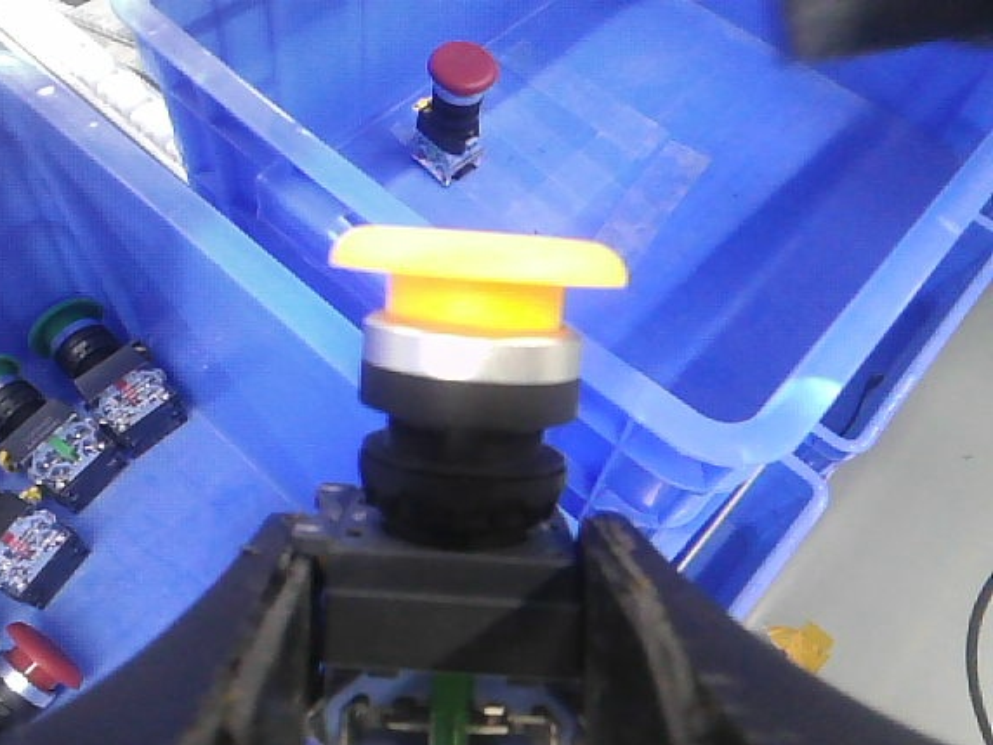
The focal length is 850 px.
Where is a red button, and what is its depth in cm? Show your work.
Location: (462, 65)
Edges: (429, 69), (499, 69)
Span in the image = 499 − 429 = 70 px
Actual span ≈ 3.9 cm
Distance from the camera = focal length × actual span / span in the image = 850 × 3.9 / 70 = 47.4 cm
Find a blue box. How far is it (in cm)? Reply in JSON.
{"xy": [782, 200], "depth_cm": 54.2}
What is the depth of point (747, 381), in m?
0.47
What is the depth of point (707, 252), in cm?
51.8
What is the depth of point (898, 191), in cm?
54.8
